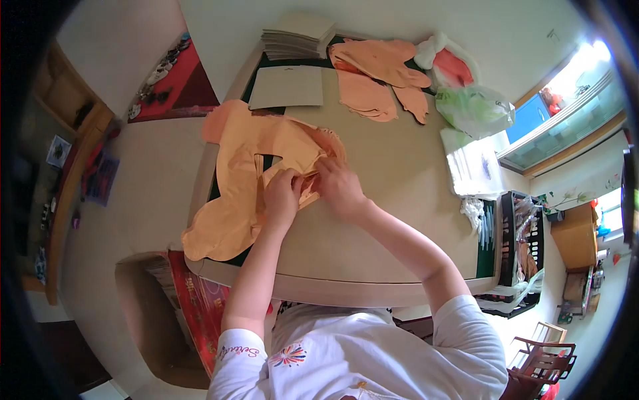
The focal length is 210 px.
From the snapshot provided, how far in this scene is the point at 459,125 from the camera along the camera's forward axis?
491 mm

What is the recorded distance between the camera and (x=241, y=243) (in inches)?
15.96

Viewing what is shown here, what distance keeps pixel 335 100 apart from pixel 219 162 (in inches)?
13.71

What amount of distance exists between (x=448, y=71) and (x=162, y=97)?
97.27 inches

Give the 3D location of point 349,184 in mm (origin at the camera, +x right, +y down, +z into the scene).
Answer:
(46, -26, 386)

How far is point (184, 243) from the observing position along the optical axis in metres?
0.372

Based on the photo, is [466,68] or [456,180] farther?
[466,68]

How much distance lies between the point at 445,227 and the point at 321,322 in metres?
0.386

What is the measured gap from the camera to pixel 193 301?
16.09 inches

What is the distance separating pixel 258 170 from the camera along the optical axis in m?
0.454

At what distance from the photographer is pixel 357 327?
358mm

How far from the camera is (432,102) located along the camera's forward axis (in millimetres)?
570

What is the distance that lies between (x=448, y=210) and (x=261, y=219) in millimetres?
474

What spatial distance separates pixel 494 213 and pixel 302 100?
0.703 metres

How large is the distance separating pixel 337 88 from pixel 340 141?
0.192 meters

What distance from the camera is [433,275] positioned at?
306 mm

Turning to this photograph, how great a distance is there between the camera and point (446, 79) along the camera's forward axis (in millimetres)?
586

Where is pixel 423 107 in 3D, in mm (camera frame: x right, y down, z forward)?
(317, -291, 553)

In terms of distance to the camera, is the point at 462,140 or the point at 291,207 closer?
the point at 291,207

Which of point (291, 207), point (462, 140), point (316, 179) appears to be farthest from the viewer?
point (462, 140)

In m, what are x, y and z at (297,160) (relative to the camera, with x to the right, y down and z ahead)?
(-0.061, -0.086, 0.452)

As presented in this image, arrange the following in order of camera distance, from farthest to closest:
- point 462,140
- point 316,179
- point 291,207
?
point 462,140
point 316,179
point 291,207

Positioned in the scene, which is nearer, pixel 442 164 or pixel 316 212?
pixel 316 212
